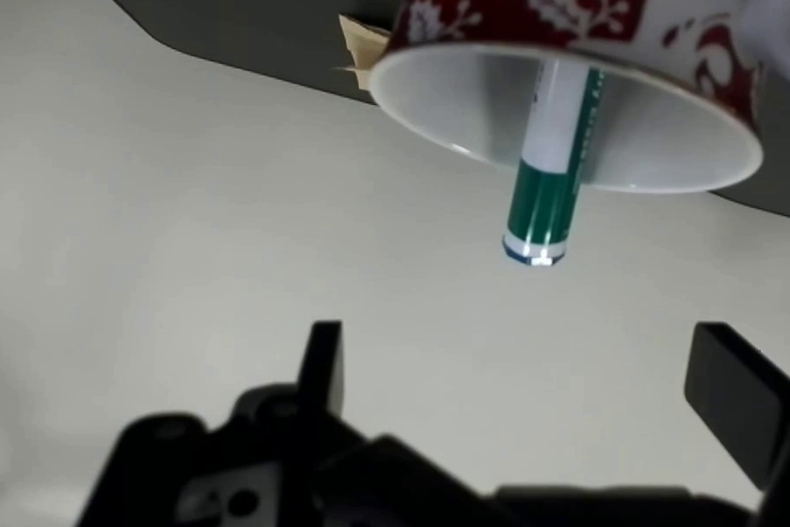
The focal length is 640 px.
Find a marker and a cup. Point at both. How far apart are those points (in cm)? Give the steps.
Marker: at (541, 201), depth: about 17.8 cm
Cup: at (480, 10), depth: about 12.6 cm
Gap in the image plane: about 4.0 cm
Depth gap = 17.8 - 12.6 = 5.2 cm
Distance = sqrt(gap in the image plane^2 + depth gap^2) = sqrt(4.0^2 + 5.2^2) = 6.6 cm
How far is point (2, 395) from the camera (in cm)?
66.6
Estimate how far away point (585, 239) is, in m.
0.626
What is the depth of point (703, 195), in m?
0.620
